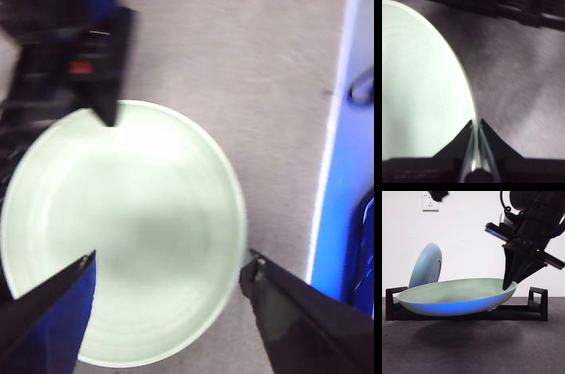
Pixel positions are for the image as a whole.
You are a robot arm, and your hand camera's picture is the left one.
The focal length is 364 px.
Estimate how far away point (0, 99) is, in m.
0.493
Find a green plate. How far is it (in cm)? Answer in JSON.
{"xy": [126, 238], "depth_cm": 30.4}
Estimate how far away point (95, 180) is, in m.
0.304
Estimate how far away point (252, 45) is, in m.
0.360
